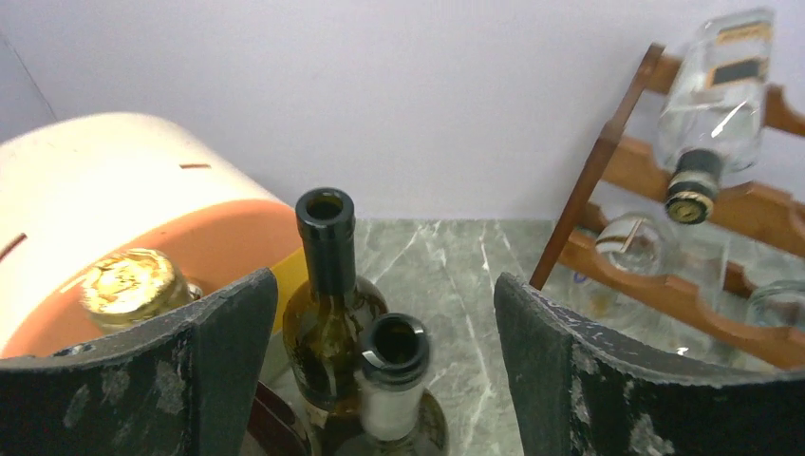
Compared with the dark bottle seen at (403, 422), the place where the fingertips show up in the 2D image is higher.
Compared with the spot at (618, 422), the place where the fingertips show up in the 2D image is higher.
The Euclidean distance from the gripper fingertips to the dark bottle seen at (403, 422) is 7.6 centimeters.
